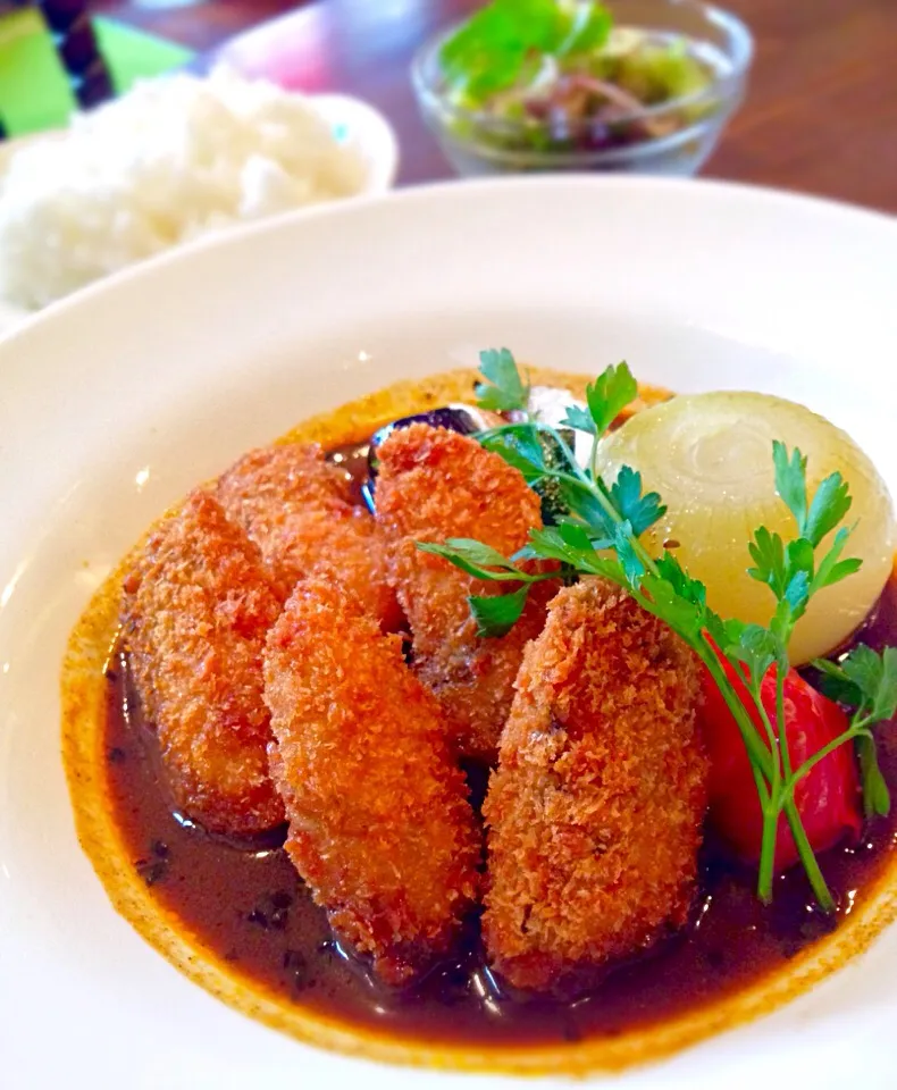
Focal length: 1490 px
Input: Given 15 cm, is the red bell pepper piece nearer the camera than that? Reply YES or NO.
Output: NO
Input: Can you tell if the golden fried cutlet at (367, 784) is more than 60 cm away from the camera? Reply YES or NO.
Output: NO
Input: Please give distance of the golden fried cutlet at (367, 784) from the red bell pepper piece at (803, 739). [cm] Tell me briefly.
Output: Roughly 8.0 cm.
Input: Which would the camera see as farther away: point (516, 19) or the purple eggplant skin? Tell me briefly.
Output: point (516, 19)
Input: How far into the scene is point (139, 202), counting from the camera, in cm? Tell me briefly.
Output: About 42.4 cm.
Input: What's the range from the camera to point (801, 295), in cm? Tell me briefly.
Output: About 35.7 cm.
